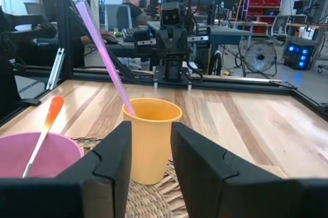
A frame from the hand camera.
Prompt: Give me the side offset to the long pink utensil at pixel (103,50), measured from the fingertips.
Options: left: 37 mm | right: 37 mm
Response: left: 37 mm

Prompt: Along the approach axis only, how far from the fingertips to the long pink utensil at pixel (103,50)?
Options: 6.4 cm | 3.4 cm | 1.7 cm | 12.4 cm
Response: 12.4 cm

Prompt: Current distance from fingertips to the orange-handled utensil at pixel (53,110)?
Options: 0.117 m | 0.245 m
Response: 0.245 m

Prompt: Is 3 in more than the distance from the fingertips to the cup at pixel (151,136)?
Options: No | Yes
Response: No

